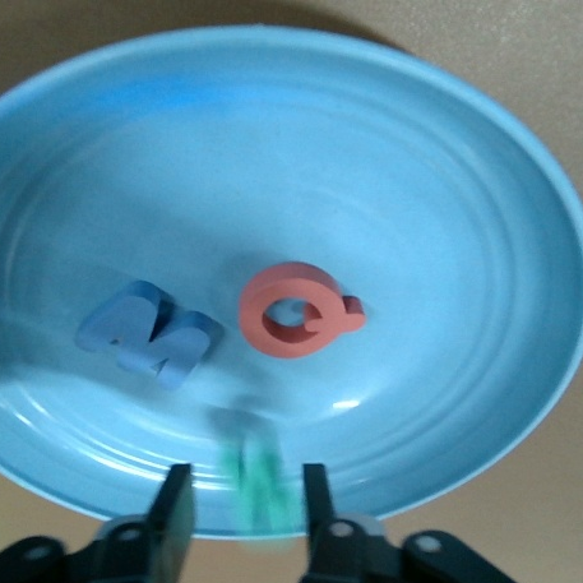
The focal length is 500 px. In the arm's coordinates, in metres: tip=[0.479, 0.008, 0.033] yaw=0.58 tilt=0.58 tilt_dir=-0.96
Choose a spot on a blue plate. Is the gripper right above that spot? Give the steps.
Blue plate: at (481, 166)
Spot straight below the gripper: (248, 424)
Offset right in the image ≈ 0.059 m
Offset up in the image ≈ 0.103 m
Image right, in the arm's axes = (cos(yaw), sin(yaw)) = (cos(0.58), sin(0.58)) = (0.836, 0.548)
Image up, in the arm's axes = (-sin(yaw), cos(yaw)) = (-0.548, 0.836)
Move = offset right * image right + offset up * image up = 0.059 * (0.836, 0.548) + 0.103 * (-0.548, 0.836) = (-0.007, 0.118) m
Target = tip + move = (0.479, 0.008) + (-0.007, 0.118) = (0.472, 0.126) m
Length of the move = sqrt((-0.007)^2 + 0.118^2) = 0.118 m
Lined up (within 0.02 m)? 0.118 >= 0.02, so no
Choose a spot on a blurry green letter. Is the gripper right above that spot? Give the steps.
Blurry green letter: at (255, 479)
Spot straight below the gripper: (248, 424)
Offset right in the image ≈ 0.001 m
Offset up in the image ≈ -0.024 m
Image right, in the arm's axes = (cos(yaw), sin(yaw)) = (cos(0.58), sin(0.58)) = (0.836, 0.548)
Image up, in the arm's axes = (-sin(yaw), cos(yaw)) = (-0.548, 0.836)
Move = offset right * image right + offset up * image up = 0.001 * (0.836, 0.548) + (-0.024) * (-0.548, 0.836) = (0.014, -0.020) m
Target = tip + move = (0.479, 0.008) + (0.014, -0.020) = (0.493, -0.012) m
Length of the move = sqrt(0.014^2 + (-0.020)^2) = 0.024 m
Lined up (within 0.02 m)? 0.024 >= 0.02, so no
